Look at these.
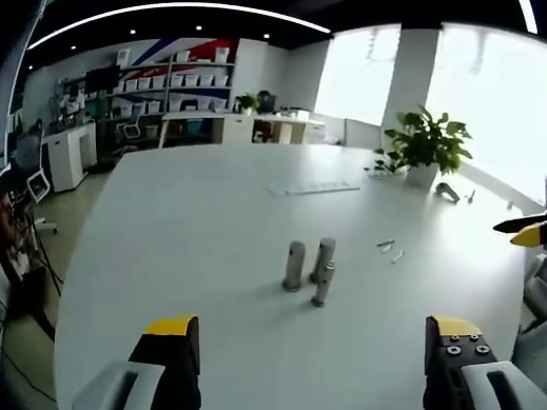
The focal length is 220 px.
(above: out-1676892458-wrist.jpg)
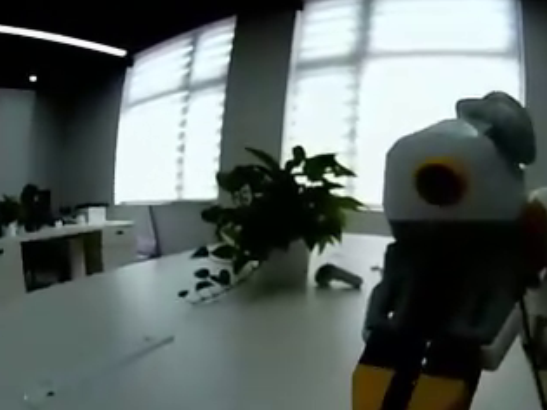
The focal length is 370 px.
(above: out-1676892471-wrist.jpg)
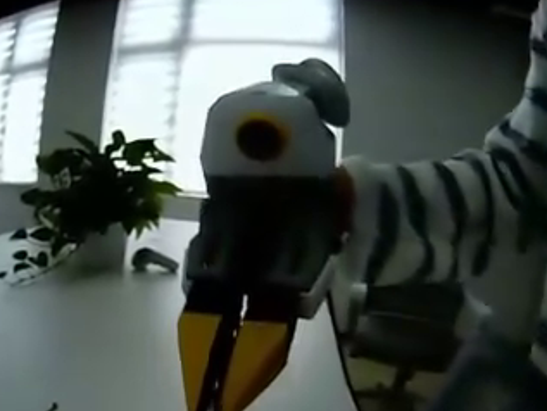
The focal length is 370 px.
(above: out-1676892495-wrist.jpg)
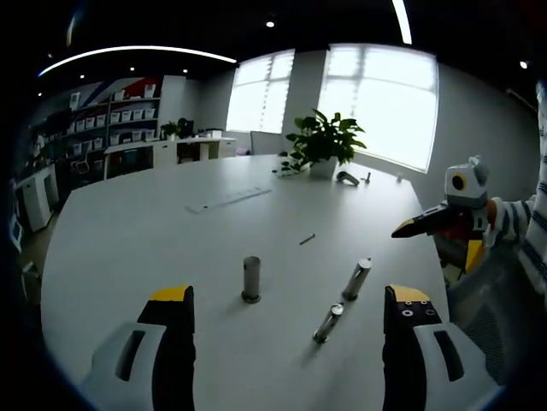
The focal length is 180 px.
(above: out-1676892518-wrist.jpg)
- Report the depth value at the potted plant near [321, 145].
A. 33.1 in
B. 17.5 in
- A
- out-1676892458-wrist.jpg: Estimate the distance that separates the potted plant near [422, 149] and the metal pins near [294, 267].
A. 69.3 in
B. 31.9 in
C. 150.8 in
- B
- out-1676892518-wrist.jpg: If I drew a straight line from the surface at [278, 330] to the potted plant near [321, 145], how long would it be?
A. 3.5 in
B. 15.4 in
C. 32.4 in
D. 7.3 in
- C
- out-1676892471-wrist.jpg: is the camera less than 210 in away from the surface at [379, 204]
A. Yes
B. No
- A
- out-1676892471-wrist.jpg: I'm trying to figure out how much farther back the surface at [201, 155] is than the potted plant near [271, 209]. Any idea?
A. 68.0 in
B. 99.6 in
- B
